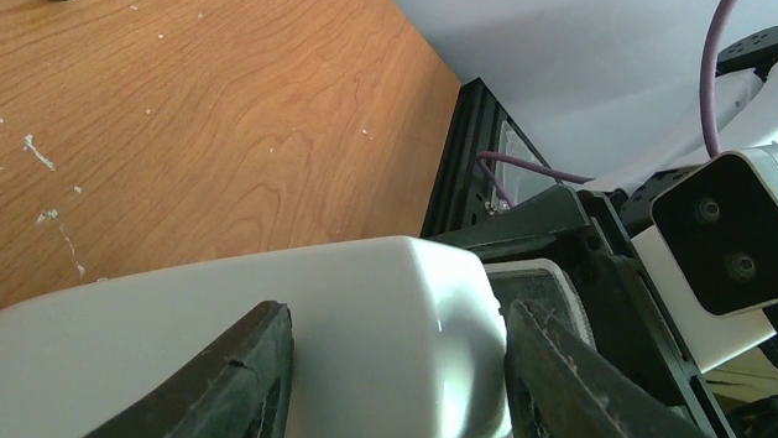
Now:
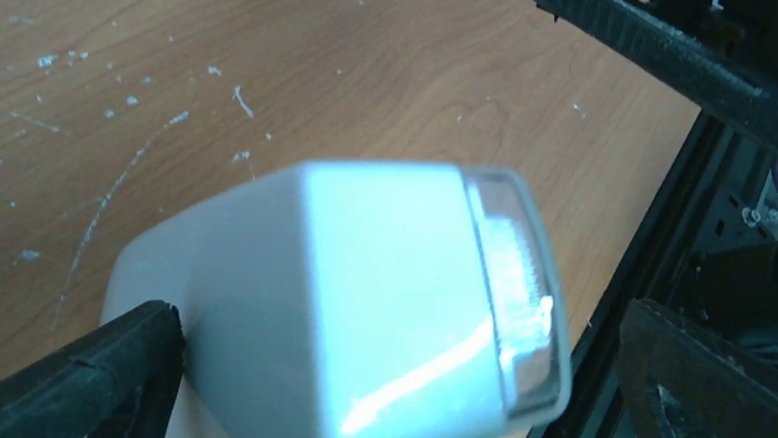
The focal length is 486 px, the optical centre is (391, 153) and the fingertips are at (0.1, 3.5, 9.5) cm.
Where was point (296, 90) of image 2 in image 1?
[102, 135]
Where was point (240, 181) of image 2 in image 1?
[52, 247]
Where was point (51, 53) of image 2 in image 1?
out of view
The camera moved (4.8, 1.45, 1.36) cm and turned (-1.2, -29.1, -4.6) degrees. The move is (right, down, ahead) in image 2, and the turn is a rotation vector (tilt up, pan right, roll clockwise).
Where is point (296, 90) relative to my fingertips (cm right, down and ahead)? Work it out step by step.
Same point in image 1: (102, 135)
Lens distortion: small
With the camera's turn undone = (102, 135) rotated by (1.2, 29.1, 4.6) degrees = (379, 117)
Disparity in x = 379 - 296 = 83 px
Pixels from centre = 379 - 391 = -12 px
Depth = (focal length * move right - pixels from centre * move ahead) / disparity = (486 * 4.8 - (-12) * 1.36) / 83 = (2332.8 - (-16.32)) / 83 = 2349.12 / 83 = 28.3 cm
Right of the camera = (x - centre x) * depth / focal length = (296 - 391) * 28.3 / 486 = -5.5 cm
Down from the camera = (y - centre y) * depth / focal length = (90 - 153) * 28.3 / 486 = -3.7 cm
From the fingertips = (right, down, depth) - fingertips = (-5.5, -3.7, 28.3) - (0.1, 3.5, 9.5) = (-5.6, -7.2, 18.8) cm
Between the fingers? no
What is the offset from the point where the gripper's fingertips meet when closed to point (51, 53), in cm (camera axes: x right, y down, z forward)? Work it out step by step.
Same point in image 1: out of view, so can't triangulate
Depth by eye: about 24.3 cm
Right of the camera: about -17.3 cm
Down from the camera: about -5.1 cm
From the fingertips = (right, down, depth) - fingertips = (-17.3, -5.1, 24.3) - (0.1, 3.5, 9.5) = (-17.4, -8.6, 14.8) cm
Between the fingers? no
